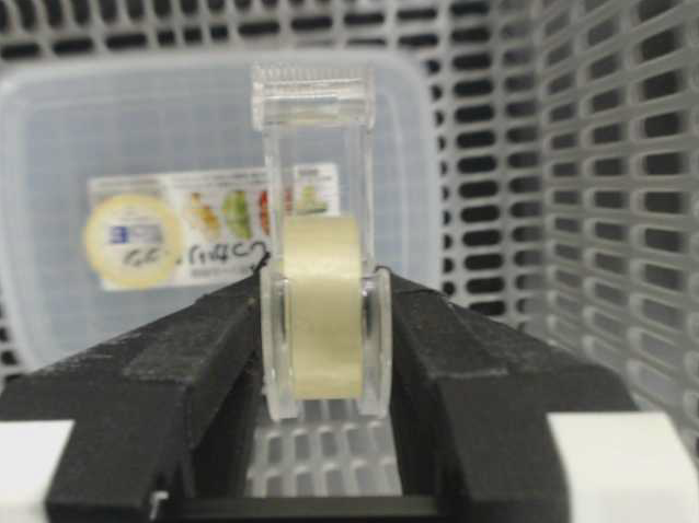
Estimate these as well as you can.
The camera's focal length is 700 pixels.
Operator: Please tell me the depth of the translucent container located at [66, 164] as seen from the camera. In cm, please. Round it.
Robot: 32 centimeters.
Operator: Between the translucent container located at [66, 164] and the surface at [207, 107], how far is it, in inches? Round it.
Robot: 3 inches.
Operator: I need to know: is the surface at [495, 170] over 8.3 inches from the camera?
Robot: Yes.
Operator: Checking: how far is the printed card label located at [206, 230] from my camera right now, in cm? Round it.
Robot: 33 centimeters.
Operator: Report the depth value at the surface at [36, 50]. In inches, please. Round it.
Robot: 15 inches.
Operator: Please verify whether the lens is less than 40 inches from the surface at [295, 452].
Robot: Yes.
